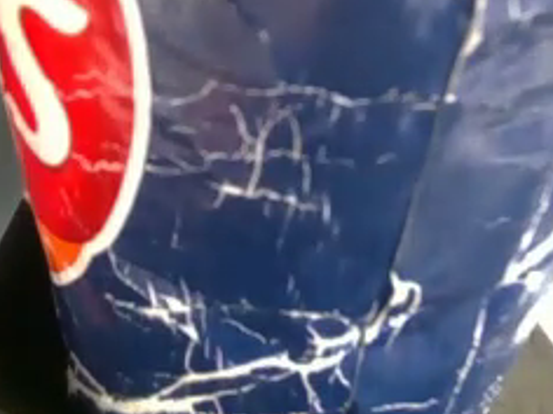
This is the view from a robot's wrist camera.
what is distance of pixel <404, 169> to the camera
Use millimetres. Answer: It's about 45 millimetres away.
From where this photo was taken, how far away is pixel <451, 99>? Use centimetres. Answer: Roughly 4.1 centimetres from the viewpoint.
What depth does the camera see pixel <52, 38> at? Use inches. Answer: I'd say 1.7 inches.
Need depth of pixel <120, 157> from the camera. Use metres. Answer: 0.046 metres.
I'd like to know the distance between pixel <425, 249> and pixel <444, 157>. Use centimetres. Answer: Around 0.7 centimetres.
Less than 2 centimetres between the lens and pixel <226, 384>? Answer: No
